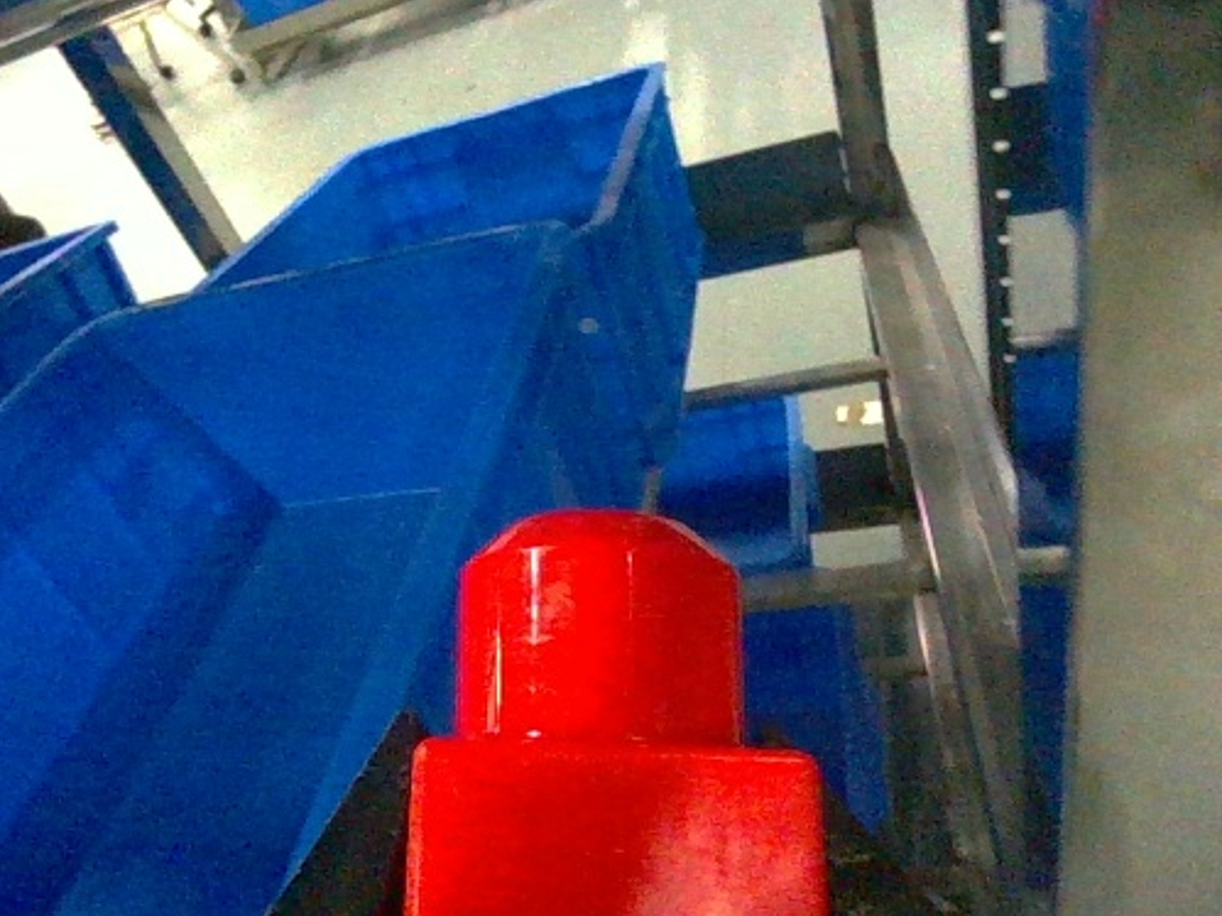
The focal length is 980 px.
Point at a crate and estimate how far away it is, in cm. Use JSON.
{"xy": [584, 157], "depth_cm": 92.1}
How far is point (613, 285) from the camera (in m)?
0.552
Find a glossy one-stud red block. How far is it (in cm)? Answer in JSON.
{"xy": [611, 855], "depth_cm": 6.9}
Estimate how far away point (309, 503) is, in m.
0.611
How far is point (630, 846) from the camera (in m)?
0.069
